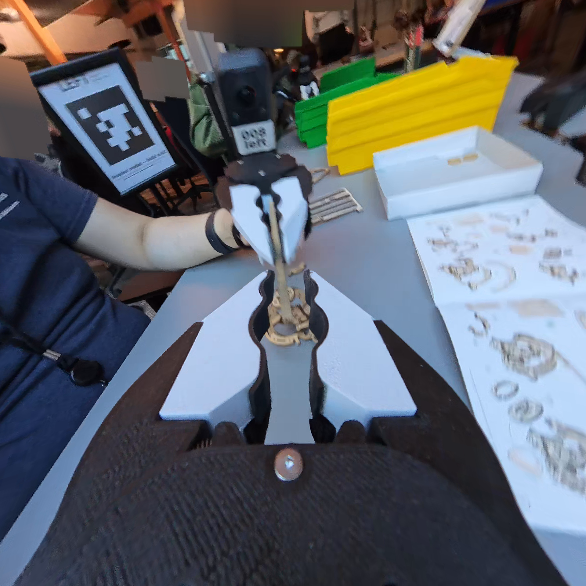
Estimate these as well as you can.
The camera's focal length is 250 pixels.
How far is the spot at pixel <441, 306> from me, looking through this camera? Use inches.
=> 8.7
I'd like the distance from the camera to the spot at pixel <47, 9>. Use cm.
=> 376.0
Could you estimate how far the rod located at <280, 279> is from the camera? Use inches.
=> 7.0
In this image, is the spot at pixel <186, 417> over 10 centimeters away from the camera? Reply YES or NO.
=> NO
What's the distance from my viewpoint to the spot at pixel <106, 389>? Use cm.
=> 27.5
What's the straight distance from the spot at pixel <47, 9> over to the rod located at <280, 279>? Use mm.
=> 6757
